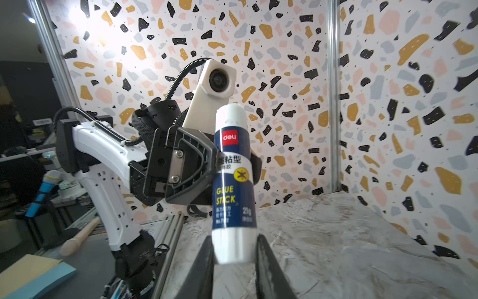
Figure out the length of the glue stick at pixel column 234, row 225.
about 88 mm
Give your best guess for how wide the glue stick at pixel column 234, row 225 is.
about 23 mm
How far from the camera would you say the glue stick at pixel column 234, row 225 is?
about 86 mm
